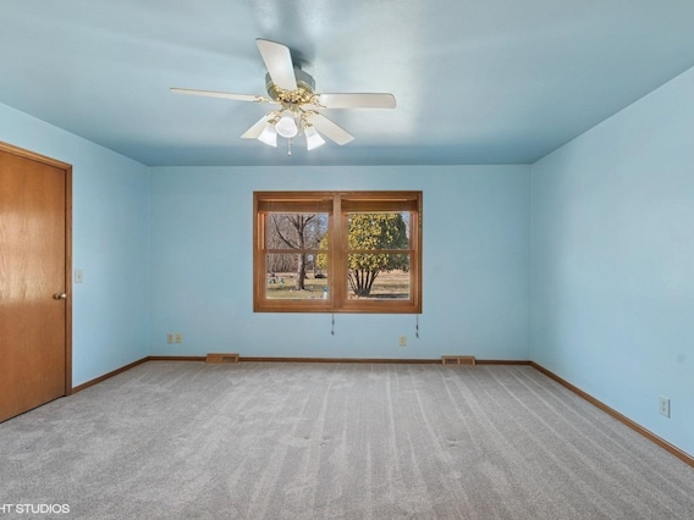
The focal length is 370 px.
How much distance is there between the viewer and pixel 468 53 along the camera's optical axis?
2015 mm

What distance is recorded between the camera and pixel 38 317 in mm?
3250

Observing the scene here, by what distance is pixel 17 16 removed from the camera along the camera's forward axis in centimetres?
181

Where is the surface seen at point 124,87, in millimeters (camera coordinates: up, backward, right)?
(1159, -2530, -1490)

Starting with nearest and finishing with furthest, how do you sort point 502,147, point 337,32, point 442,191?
point 337,32 → point 502,147 → point 442,191

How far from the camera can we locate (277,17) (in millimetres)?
1746

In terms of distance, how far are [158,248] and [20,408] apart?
2.18m

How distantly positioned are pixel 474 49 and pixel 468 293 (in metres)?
3.08

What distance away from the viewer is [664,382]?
7.96 feet

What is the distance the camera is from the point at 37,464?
2339 millimetres

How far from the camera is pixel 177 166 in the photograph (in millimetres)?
4737

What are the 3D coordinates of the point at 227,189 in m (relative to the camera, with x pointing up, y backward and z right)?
(0.89, -4.72, -1.49)

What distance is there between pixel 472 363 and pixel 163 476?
11.2ft

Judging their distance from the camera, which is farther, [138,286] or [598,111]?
[138,286]

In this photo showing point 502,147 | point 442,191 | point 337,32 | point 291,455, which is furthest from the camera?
point 442,191

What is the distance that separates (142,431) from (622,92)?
4.19 m

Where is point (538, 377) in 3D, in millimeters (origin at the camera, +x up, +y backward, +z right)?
(-1281, -3942, 2083)

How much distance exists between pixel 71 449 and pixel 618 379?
4.02m

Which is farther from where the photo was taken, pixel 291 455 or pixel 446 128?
pixel 446 128

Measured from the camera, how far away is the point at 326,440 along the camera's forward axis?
2.60 m

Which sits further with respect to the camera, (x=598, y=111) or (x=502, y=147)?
(x=502, y=147)

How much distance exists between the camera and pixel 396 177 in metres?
4.57

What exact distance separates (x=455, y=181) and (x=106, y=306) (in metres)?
4.21
